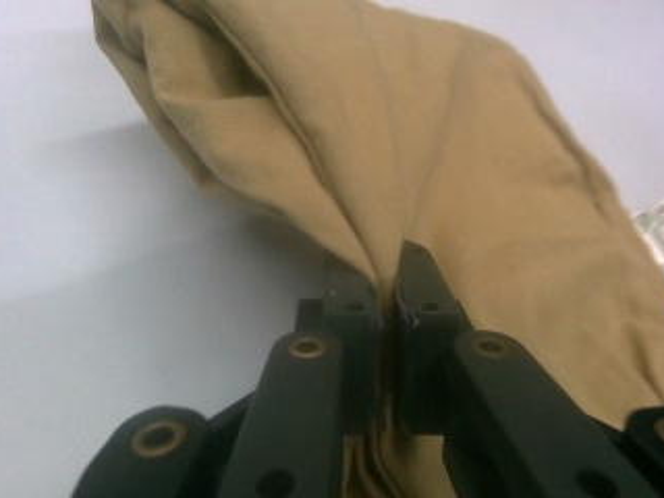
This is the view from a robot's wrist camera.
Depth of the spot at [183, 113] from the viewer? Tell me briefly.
8.3 centimeters.
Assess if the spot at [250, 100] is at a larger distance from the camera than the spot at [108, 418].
Nope
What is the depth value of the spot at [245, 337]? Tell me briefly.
Around 12.7 centimeters.
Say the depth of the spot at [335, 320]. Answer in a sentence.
The depth is 7.8 centimeters.
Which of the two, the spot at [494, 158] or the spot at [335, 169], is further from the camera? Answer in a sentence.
The spot at [494, 158] is more distant.
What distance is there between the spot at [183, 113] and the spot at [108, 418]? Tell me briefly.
About 7.4 centimeters, straight-line.
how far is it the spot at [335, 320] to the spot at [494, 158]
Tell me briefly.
About 12.4 centimeters apart.
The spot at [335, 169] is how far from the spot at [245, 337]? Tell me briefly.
Roughly 6.1 centimeters.
